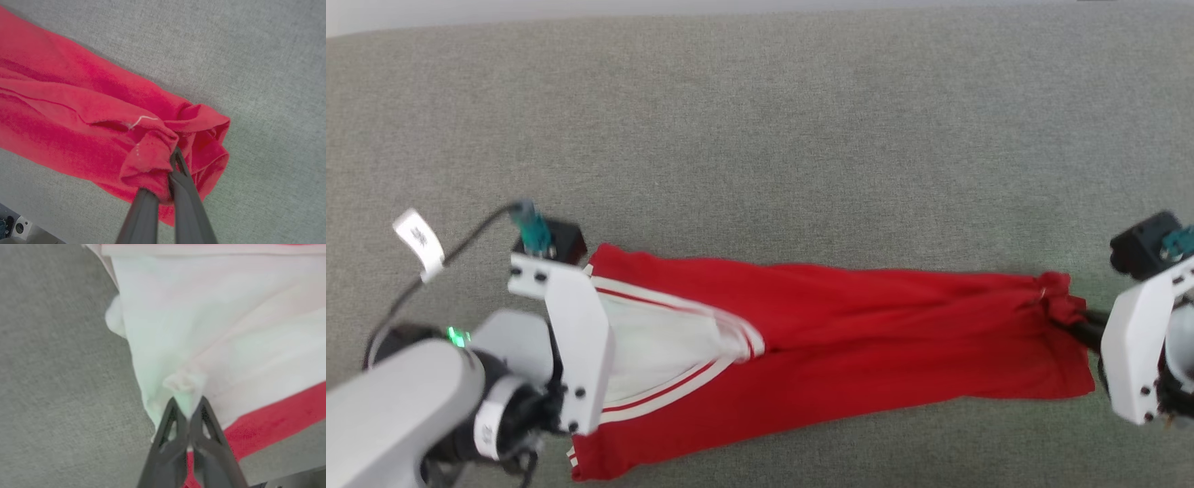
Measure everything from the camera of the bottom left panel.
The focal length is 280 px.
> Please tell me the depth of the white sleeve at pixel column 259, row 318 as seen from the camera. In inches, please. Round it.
Roughly 6 in from the viewpoint.
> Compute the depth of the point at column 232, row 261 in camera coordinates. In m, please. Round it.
Approximately 0.13 m.
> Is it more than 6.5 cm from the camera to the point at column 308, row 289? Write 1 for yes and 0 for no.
1
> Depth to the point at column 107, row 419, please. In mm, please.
About 181 mm from the camera.
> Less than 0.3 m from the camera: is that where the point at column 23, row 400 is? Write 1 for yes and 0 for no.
1
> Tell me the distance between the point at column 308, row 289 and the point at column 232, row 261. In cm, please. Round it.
Around 4 cm.
